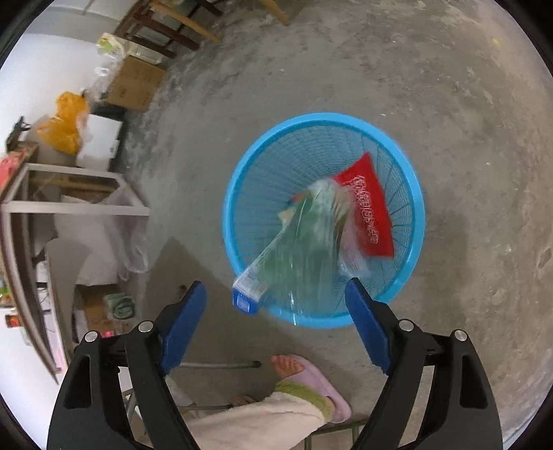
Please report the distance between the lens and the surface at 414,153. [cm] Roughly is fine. About 34 centimetres.
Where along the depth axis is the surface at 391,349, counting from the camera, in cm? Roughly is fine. About 6 centimetres.
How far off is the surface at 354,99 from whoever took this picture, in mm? About 393 millimetres.
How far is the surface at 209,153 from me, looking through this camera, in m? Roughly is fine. About 0.62 metres.
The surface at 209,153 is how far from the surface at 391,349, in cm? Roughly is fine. About 68 centimetres.
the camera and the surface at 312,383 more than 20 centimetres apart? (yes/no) Yes.
